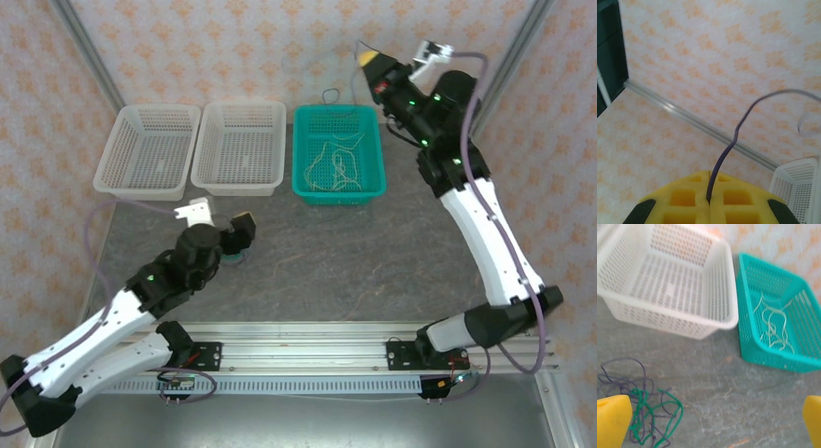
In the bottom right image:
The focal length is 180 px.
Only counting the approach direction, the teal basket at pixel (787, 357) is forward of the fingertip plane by twenty-three centimetres.
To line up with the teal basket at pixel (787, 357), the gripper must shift right.
